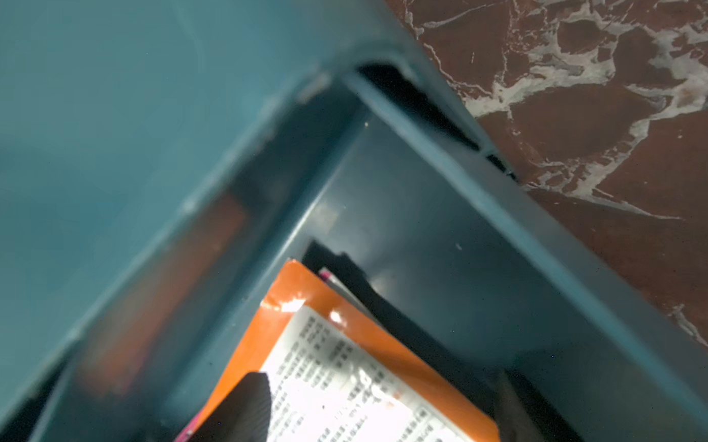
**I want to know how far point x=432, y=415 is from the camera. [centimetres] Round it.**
The camera is 10 cm from point x=432, y=415.

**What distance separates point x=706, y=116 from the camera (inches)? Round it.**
Close to 7 in.

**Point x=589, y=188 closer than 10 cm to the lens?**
No

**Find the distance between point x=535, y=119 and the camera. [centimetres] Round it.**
The depth is 21 cm.

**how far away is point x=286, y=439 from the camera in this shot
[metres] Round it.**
Looks like 0.11 m.

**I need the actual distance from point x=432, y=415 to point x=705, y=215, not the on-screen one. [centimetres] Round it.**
20 cm

